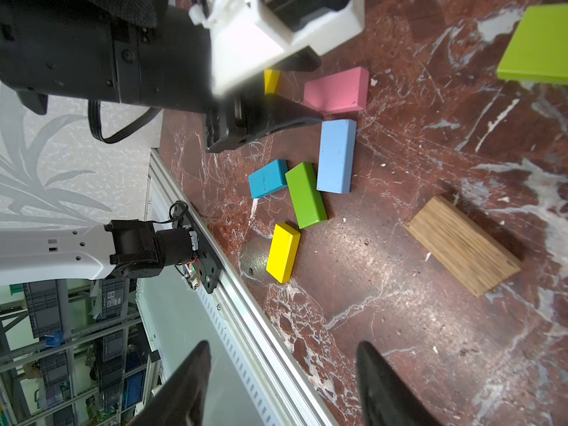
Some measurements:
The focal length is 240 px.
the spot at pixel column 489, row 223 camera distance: 0.16 meters
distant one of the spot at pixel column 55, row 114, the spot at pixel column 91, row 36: the spot at pixel column 55, row 114
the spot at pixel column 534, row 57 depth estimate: 0.13 meters
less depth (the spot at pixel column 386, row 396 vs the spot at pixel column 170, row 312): the spot at pixel column 386, row 396
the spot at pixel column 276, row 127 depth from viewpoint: 0.18 meters
